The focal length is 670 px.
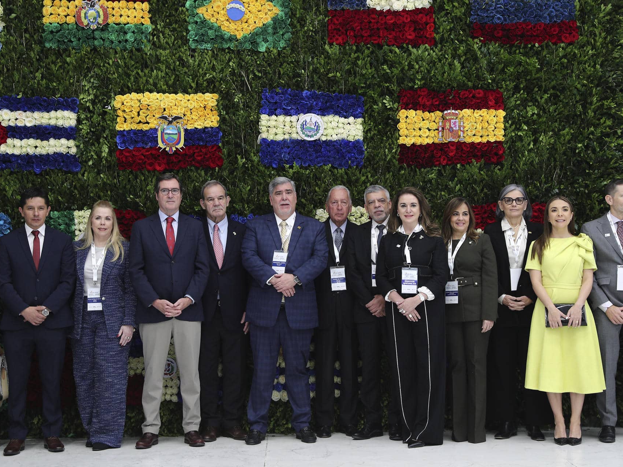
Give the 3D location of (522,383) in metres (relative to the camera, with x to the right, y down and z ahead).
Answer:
(1.60, 1.14, 5.11)

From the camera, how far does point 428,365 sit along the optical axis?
444cm

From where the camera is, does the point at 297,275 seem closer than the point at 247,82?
Yes

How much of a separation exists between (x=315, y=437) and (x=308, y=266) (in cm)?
119

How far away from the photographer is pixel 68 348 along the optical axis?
16.7ft

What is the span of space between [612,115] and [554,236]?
1491 millimetres

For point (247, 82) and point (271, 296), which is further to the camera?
point (247, 82)

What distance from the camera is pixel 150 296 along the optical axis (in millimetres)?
4458

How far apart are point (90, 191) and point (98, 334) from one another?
1300mm

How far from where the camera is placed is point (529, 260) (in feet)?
15.1

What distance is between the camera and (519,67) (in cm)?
548

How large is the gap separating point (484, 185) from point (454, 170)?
0.87 ft

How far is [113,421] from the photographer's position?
453cm

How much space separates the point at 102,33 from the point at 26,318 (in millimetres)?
2381

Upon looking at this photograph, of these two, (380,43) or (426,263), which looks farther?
(380,43)

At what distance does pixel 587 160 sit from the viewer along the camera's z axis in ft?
17.8

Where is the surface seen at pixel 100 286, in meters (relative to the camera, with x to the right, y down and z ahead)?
(-1.43, 0.36, 4.54)

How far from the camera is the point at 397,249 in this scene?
4.51 m

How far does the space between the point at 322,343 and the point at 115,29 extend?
2.99 metres

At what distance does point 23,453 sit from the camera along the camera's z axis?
443 centimetres

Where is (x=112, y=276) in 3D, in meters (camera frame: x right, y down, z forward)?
(-1.35, 0.29, 4.55)
